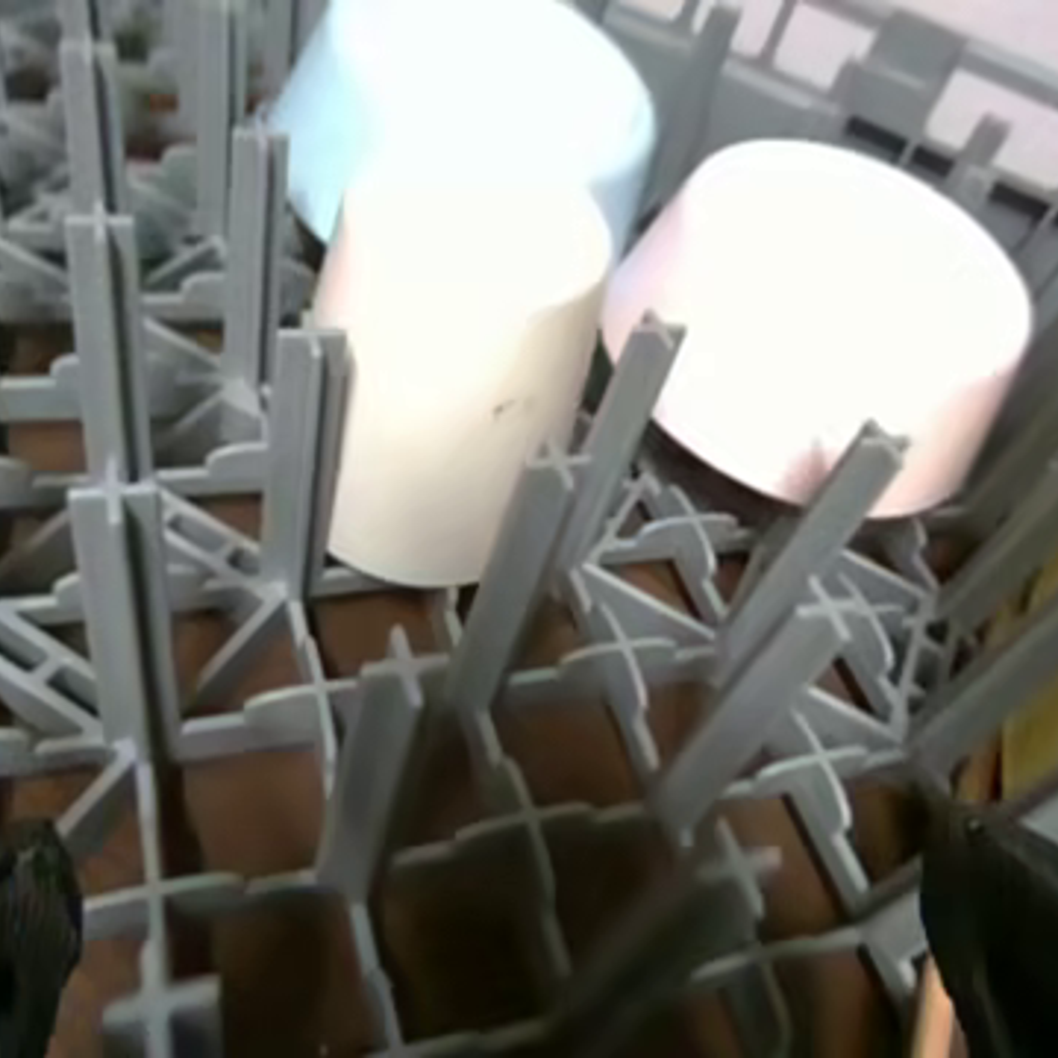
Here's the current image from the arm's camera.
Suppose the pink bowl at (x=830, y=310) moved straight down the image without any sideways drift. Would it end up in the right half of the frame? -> yes
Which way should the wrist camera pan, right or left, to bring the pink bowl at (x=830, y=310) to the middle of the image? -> right
